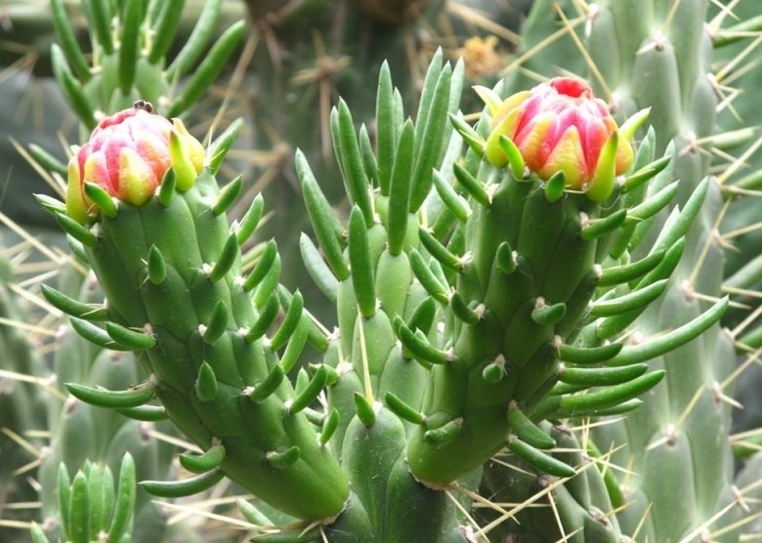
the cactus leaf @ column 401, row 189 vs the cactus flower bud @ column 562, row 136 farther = the cactus leaf
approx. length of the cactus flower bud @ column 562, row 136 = 5.3 centimetres
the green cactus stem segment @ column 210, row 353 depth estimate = 61.0 centimetres
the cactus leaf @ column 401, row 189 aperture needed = 0.8 centimetres
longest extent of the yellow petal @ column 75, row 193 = 2.1 centimetres
